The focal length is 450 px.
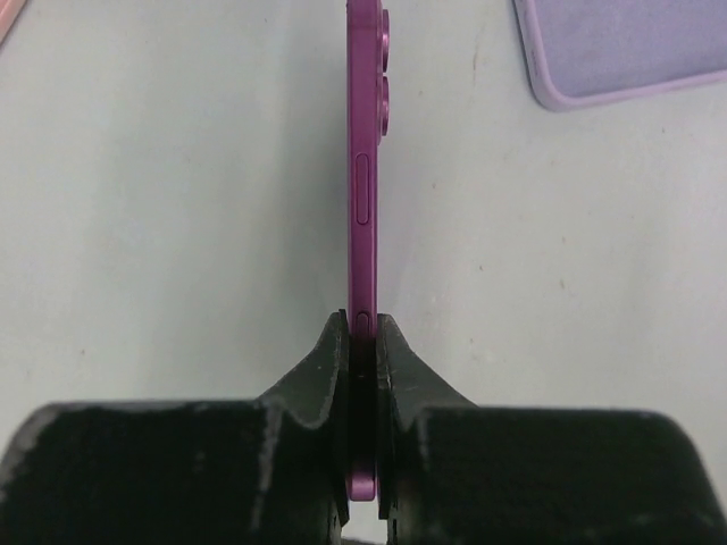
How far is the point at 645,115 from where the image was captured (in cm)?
20.7

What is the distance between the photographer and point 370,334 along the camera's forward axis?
0.12 m

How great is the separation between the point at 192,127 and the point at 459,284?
0.438ft

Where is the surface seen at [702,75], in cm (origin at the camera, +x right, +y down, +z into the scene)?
(15.5, -9.3, 20.4)

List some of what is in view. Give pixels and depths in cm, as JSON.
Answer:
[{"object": "phone", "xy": [364, 204], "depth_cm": 11.4}]

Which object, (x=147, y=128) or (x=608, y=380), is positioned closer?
(x=147, y=128)

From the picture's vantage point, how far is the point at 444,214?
0.20m

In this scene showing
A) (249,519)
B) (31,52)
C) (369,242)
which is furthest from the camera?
(31,52)

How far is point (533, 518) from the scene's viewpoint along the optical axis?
3.0 centimetres

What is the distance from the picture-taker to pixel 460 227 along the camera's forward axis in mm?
200

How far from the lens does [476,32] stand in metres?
0.20

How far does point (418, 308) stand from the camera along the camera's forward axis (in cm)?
19.9

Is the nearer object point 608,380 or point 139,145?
point 139,145

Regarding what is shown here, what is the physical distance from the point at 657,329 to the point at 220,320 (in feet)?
0.67

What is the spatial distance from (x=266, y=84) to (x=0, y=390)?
168mm

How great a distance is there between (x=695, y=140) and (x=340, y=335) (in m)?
0.20

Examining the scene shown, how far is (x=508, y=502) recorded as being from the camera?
1.19 inches

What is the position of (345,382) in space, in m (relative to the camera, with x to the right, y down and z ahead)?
(-0.005, 0.022, 0.090)
